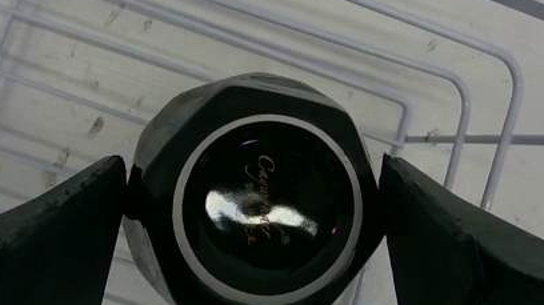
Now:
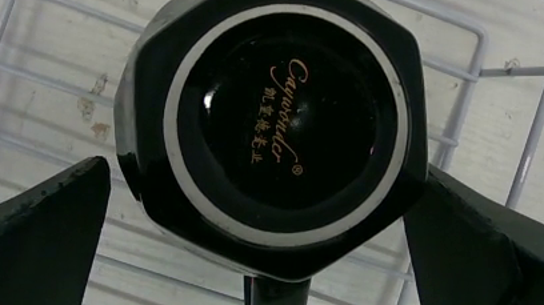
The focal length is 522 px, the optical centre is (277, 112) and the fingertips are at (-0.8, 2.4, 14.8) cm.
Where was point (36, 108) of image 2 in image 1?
[3, 180]
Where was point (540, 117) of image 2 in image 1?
[451, 179]
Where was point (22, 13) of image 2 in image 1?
out of view
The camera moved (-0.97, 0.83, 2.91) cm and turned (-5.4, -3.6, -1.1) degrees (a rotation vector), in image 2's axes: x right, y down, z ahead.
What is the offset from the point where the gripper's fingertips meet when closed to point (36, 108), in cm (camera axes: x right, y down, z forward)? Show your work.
In image 1: (3, 180)
Lens distortion: small, but there's too little parallax to triangulate reliably
Depth by eye ≈ 22.3 cm
Right of the camera = (x − centre x) × depth ÷ focal length = (36 − 277) × 22.3 ÷ 522 = -10.3 cm
Down from the camera = (y − centre y) × depth ÷ focal length = (108 − 112) × 22.3 ÷ 522 = -0.2 cm
From the fingertips = (right, down, depth) − fingertips = (-10.3, -0.2, 22.3) − (-0.8, 2.4, 14.8) = (-9.5, -2.6, 7.5) cm
Is that point where the fingertips would close? no
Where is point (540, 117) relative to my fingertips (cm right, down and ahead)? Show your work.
In image 1: (451, 179)
Lens distortion: small
Corrected for the turn = (451, 179) rotated by (5.4, 3.6, 1.1) degrees = (486, 134)
Parallax in x = 486 − 540 = -54 px
Pixels from centre = 486 − 277 = 209 px
Depth = (focal length × move right − pixels from centre × move ahead) ÷ parallax = (522 × (-0.97) − 209 × 2.91) ÷ (-54) = (-506.34 − 608.19) ÷ (-54) = -1114.53 ÷ (-54) = 20.6 cm
Right of the camera = (x − centre x) × depth ÷ focal length = (540 − 277) × 20.6 ÷ 522 = 10.4 cm
Down from the camera = (y − centre y) × depth ÷ focal length = (117 − 112) × 20.6 ÷ 522 = 0.2 cm
From the fingertips = (right, down, depth) − fingertips = (10.4, 0.2, 20.6) − (-0.8, 2.4, 14.8) = (11.2, -2.2, 5.8) cm
Is that point where the fingertips would close? no
